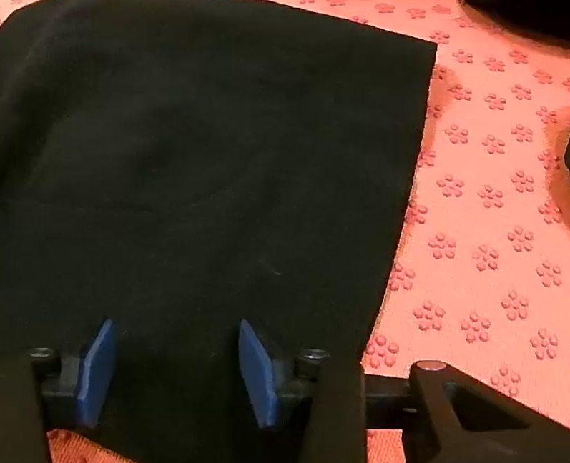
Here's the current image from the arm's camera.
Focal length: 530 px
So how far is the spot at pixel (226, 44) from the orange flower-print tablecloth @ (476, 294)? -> 15.2cm
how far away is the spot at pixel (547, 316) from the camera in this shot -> 17.5cm
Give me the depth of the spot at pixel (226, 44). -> 23.3cm
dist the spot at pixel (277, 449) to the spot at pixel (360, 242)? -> 7.8cm
